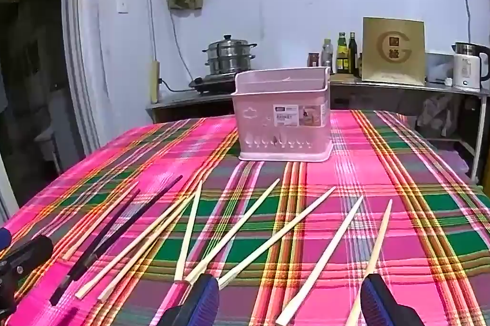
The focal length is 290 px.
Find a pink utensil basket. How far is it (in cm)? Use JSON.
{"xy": [280, 107], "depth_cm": 41.4}
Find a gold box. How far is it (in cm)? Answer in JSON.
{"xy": [394, 43], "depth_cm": 109.6}
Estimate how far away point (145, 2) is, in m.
1.174
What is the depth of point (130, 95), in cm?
125.5
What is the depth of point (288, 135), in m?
0.435
